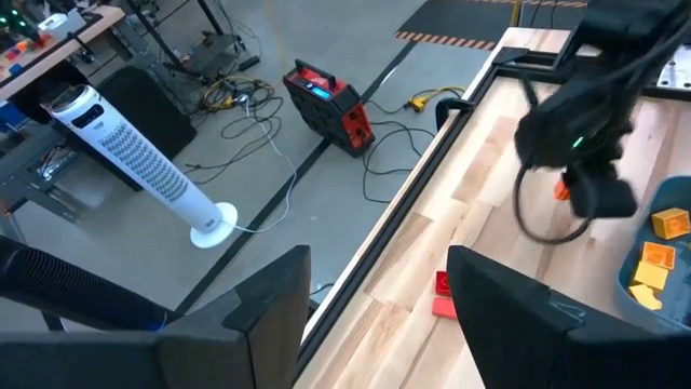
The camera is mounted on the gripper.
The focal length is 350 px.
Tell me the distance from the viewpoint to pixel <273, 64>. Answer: 291.1 cm
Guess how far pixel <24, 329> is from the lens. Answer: 201.4 cm
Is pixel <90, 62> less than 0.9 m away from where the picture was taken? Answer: no
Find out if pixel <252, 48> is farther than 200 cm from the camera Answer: yes
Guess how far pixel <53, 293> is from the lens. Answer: 96.8 cm
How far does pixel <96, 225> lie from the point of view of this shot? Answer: 239.2 cm
